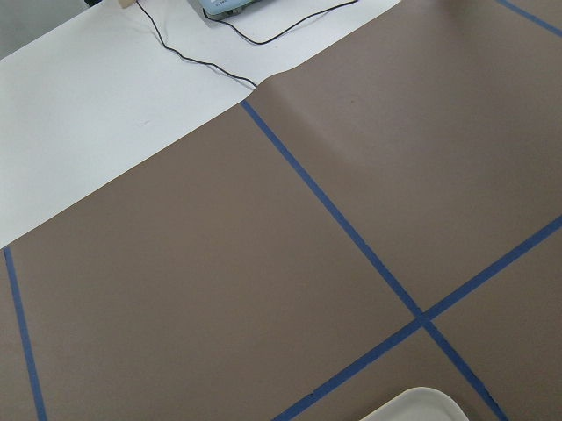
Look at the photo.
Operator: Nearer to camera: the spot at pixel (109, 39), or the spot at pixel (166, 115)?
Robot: spot at pixel (166, 115)
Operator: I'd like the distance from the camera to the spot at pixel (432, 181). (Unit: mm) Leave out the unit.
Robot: 483
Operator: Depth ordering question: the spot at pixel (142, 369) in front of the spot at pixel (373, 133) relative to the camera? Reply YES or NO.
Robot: YES.
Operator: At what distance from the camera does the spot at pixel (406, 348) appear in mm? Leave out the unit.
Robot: 402
